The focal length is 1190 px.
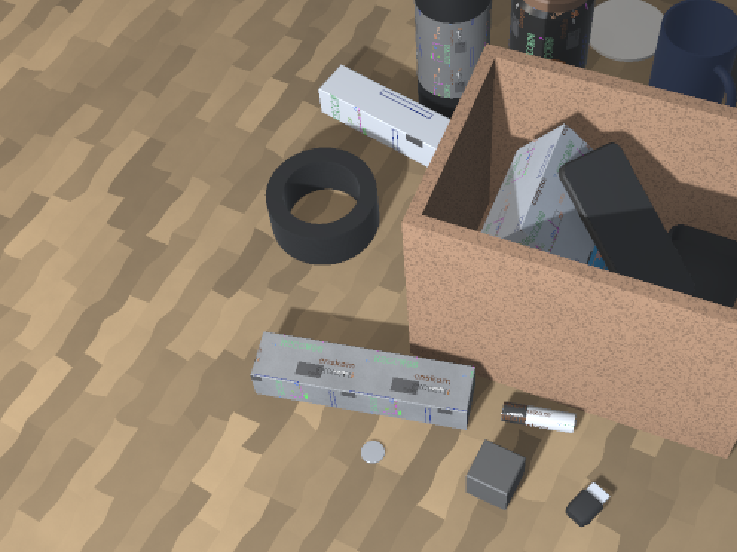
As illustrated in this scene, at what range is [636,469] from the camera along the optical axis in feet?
3.43

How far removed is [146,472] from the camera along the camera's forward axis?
1074mm

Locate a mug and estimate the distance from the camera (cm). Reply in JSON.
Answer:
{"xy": [699, 37], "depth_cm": 123.7}

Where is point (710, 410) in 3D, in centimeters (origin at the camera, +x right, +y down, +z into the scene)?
(28.5, 11.2, 98.7)

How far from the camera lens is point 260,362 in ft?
3.55

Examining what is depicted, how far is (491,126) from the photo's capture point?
1094 mm

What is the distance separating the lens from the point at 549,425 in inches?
41.70

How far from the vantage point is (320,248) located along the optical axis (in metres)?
1.15

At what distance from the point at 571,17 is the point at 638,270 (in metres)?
0.33

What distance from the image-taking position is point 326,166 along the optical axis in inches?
47.07

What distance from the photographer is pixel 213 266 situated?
1187 millimetres

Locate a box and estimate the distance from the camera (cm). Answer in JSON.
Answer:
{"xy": [364, 380], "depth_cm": 106.6}

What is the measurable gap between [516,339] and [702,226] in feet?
0.73

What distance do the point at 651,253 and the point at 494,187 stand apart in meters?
0.23

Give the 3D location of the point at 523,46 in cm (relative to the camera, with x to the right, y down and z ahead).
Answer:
(16.2, -24.0, 124.0)
